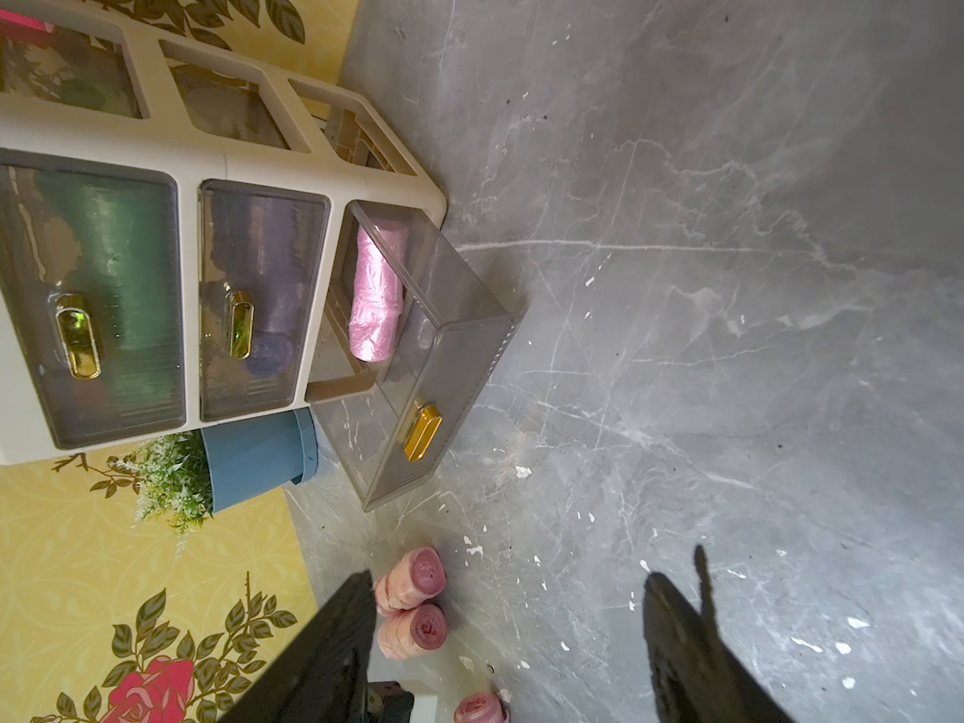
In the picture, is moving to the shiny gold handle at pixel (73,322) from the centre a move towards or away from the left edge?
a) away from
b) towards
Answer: b)
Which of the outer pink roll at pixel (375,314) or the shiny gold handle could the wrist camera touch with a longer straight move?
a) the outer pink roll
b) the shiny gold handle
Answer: a)
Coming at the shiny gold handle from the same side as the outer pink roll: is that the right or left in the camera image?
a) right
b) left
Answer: a)
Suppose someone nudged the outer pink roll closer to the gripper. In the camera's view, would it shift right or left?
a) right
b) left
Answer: a)
